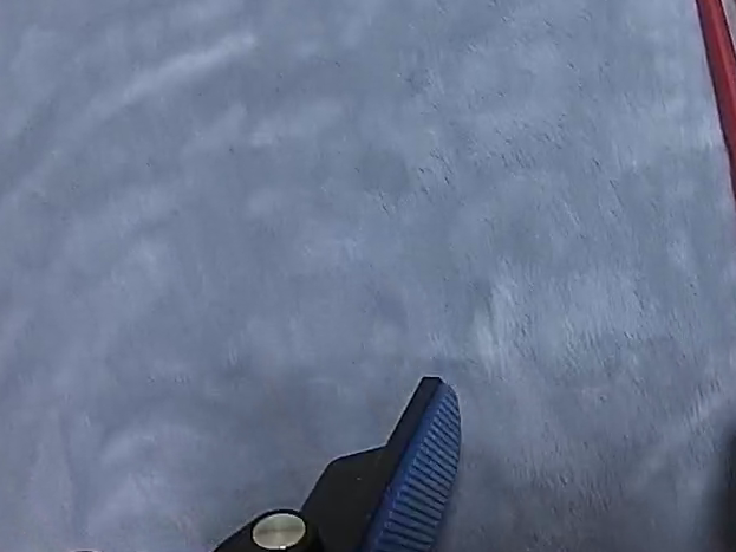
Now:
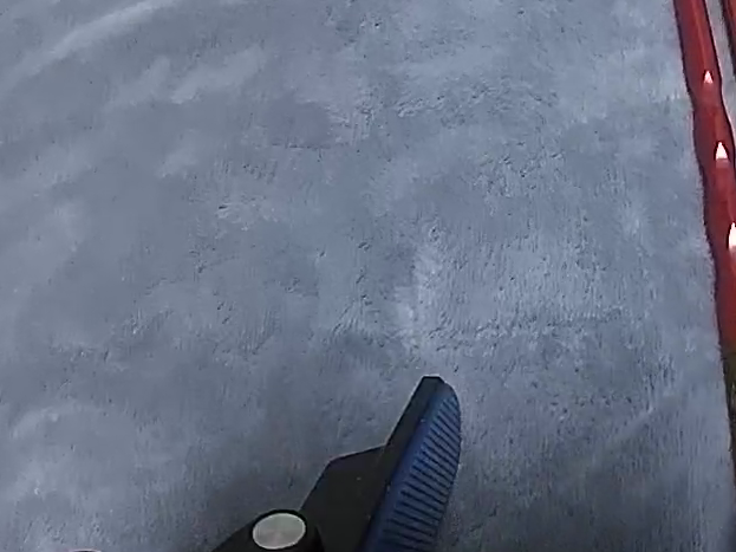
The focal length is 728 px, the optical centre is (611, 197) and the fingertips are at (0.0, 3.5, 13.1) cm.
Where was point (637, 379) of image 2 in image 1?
[688, 392]
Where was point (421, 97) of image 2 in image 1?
[488, 145]
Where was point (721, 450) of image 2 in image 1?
out of view
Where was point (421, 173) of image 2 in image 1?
[493, 214]
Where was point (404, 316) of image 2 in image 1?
[485, 341]
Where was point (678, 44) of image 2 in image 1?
[713, 95]
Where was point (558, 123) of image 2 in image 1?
[612, 168]
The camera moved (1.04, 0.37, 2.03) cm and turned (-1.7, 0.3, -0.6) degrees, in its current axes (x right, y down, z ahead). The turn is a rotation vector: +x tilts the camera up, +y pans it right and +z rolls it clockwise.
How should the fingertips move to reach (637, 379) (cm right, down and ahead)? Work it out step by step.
In image 1: (688, 392)
Lens distortion: small
With the camera's turn undone = (688, 392) rotated by (1.7, -0.3, 0.6) degrees = (682, 370)
Shift in x = 682 − 637 = 45 px
Pixels from centre = 682 − 611 = 71 px
Depth = (focal length × move right − pixels from centre × move ahead) / shift = (728 × 1.04 − 71 × 2.03) / 45 = (757.12 − 144.13) / 45 = 612.99 / 45 = 13.6 cm
Right of the camera = (x − centre x) × depth / focal length = (637 − 611) × 13.6 / 728 = 0.5 cm
Down from the camera = (y − centre y) × depth / focal length = (379 − 197) × 13.6 / 728 = 3.4 cm
Offset = (right, down, depth) − fingertips = (0.5, 3.4, 13.6) − (0.0, 3.5, 13.1) = (0.5, -0.1, 0.5) cm
Between the fingers? maybe
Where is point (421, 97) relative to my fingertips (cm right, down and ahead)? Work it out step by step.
In image 1: (488, 145)
Lens distortion: too large to triangulate
Estimated depth ≈ 15.0 cm
Right of the camera ≈ -4.1 cm
Down from the camera ≈ -2.1 cm
Offset = (right, down, depth) − fingertips = (-4.1, -2.1, 15.0) − (0.0, 3.5, 13.1) = (-4.1, -5.6, 1.9) cm
Between the fingers? no
